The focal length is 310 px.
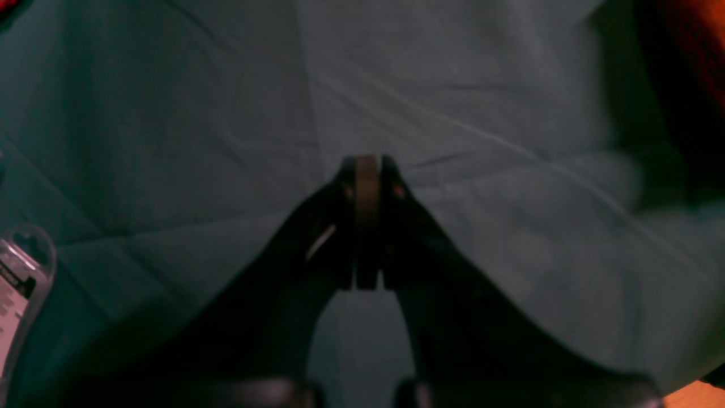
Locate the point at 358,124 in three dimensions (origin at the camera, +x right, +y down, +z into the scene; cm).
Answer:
(-0.7, -5.4, 20.1)

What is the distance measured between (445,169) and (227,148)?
0.141 m

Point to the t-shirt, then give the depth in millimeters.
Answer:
[694, 51], 195 millimeters

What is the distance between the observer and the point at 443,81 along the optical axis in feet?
0.668

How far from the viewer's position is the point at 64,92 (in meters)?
0.202

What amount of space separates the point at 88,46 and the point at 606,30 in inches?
13.87

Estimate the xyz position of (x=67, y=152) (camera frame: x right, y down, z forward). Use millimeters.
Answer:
(-197, -36, 199)

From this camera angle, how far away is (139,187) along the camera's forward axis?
7.75 inches

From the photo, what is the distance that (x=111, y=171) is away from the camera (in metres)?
0.198

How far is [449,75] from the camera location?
0.204 meters

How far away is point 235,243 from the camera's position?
194mm

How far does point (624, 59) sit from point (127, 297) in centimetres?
35.9

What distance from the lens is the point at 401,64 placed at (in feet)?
0.671

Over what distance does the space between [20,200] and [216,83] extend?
0.148m

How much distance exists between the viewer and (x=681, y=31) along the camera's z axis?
19.7 centimetres
